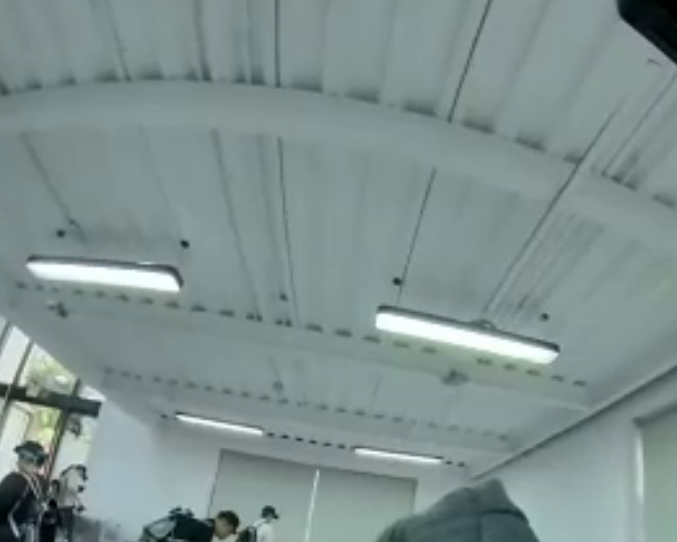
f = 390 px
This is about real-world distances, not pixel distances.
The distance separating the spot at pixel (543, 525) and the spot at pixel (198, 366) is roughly 13.9 feet.
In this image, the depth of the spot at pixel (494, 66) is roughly 4.9 feet.
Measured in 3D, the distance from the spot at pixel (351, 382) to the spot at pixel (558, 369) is 6.8 feet.
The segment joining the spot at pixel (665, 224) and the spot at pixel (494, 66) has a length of 3.4 feet.
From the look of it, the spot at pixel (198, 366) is 14.5 feet from the camera.
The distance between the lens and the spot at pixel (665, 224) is 5.0 feet.
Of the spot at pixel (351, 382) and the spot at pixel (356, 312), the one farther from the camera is the spot at pixel (351, 382).
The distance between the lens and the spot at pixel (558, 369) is 9.4 feet.
